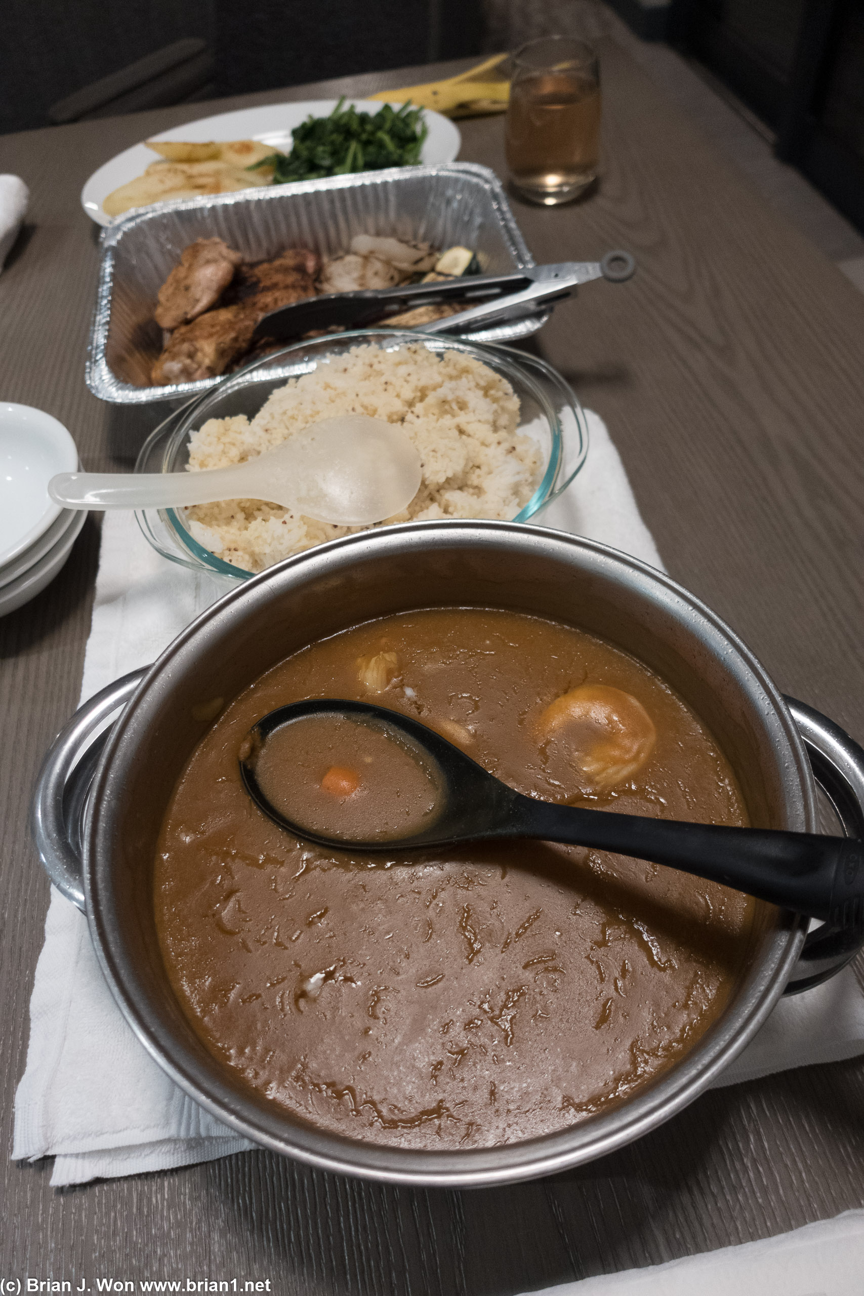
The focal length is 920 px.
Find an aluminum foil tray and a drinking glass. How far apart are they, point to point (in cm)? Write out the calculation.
Aluminum foil tray: pixel (281, 228), depth ≈ 69.0 cm
Drinking glass: pixel (553, 119), depth ≈ 66.3 cm
Gap in the image plane ≈ 21.2 cm
Depth gap = 69.0 - 66.3 = 2.7 cm
Distance = √(gap in the image plane² + depth gap²) = √(21.2² + 2.7²) = 21.4 cm
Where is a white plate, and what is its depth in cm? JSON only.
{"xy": [250, 130], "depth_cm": 76.7}
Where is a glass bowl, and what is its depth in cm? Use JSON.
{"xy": [306, 357], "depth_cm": 53.4}
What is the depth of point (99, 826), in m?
0.31
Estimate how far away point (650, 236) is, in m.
0.67
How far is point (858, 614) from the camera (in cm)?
47.3
